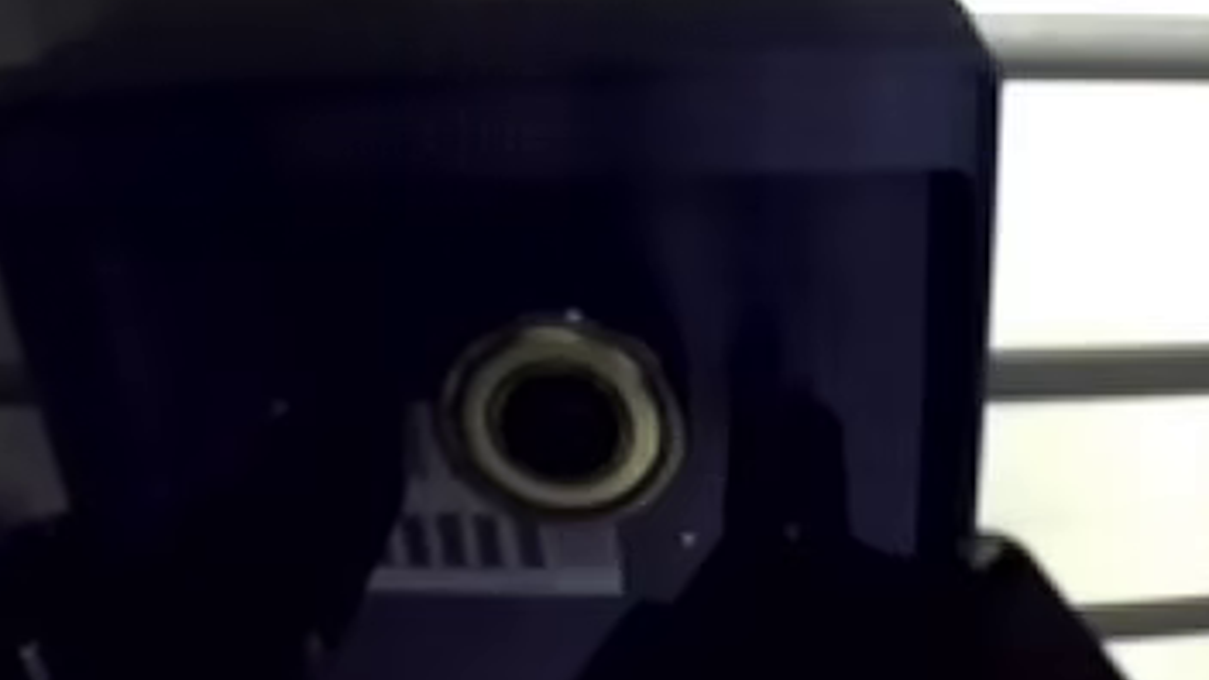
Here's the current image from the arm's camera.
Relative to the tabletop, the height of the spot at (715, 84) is 3.1 cm.
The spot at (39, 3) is 0.0 cm above the tabletop.
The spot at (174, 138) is 3.3 cm above the tabletop.
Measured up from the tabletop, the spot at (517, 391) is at 1.7 cm.
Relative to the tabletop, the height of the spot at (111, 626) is 7.3 cm.
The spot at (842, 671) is 7.1 cm above the tabletop.
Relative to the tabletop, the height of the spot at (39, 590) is 7.5 cm.
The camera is 16.5 cm above the tabletop.
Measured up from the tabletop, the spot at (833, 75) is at 3.0 cm.
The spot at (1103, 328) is 0.0 cm above the tabletop.
